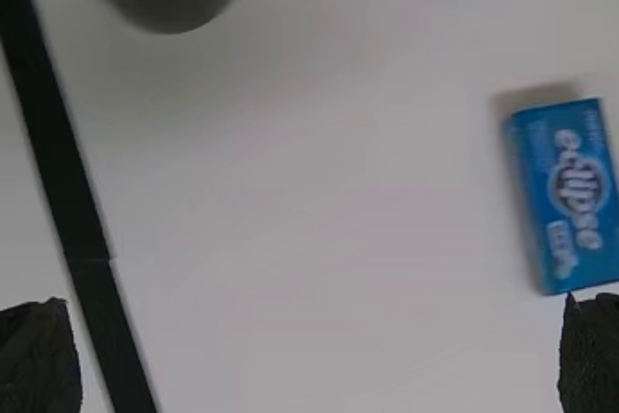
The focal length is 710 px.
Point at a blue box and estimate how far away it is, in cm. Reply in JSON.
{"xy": [560, 151], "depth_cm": 28.7}
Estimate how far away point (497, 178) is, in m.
0.307
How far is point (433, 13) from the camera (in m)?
0.307
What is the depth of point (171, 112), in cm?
29.5
